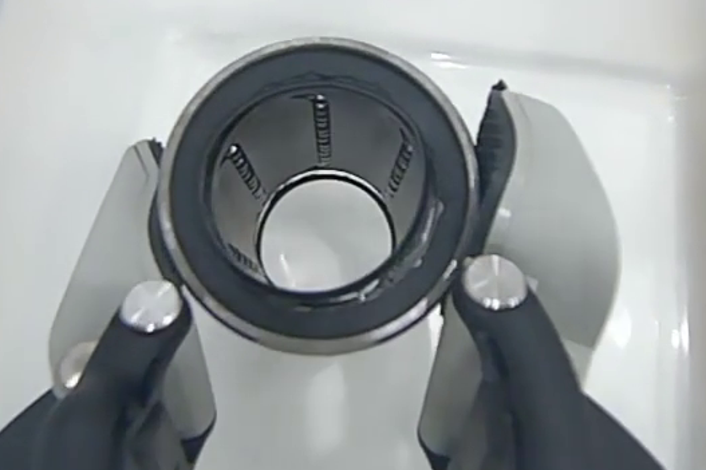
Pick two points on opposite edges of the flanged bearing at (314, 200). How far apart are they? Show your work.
Physical size: about 5.3 cm
Edge pixels: (254, 341), (379, 50)
Size in the image = sqrt((379 - 254)^2 + (341 - 50)^2) = 317 px
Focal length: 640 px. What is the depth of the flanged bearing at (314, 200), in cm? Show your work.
Depth = focal length * physical size / size in the image = 640 * 5.3 / 317 = 10.7 cm
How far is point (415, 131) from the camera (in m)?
0.110
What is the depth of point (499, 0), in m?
0.182
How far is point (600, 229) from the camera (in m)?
0.099
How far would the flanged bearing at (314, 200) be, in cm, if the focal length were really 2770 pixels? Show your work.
Depth = focal length * physical size / size in the image = 2770 * 5.3 / 317 = 46.3 cm
